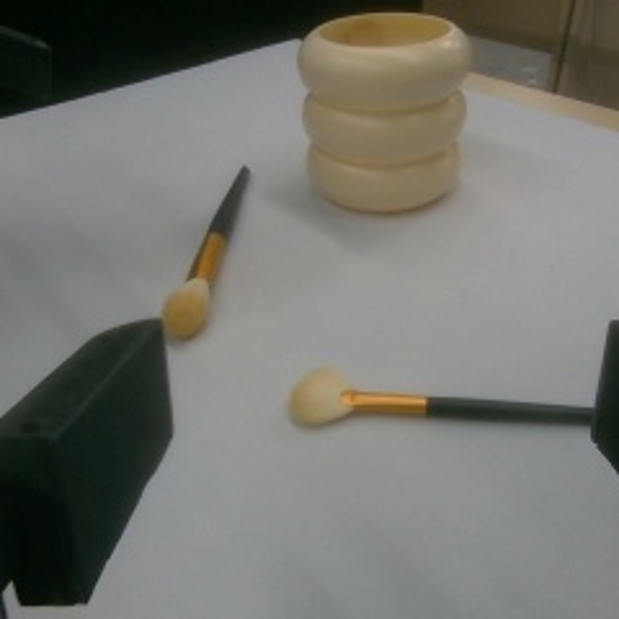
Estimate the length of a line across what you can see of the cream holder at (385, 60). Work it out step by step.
Real size ~ 9.8 cm
Opposite edges: (303, 112), (465, 112)
Apparent size = 465 - 303 = 162 px
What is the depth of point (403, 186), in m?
0.343
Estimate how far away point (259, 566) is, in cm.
18.9
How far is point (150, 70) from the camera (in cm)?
63.2
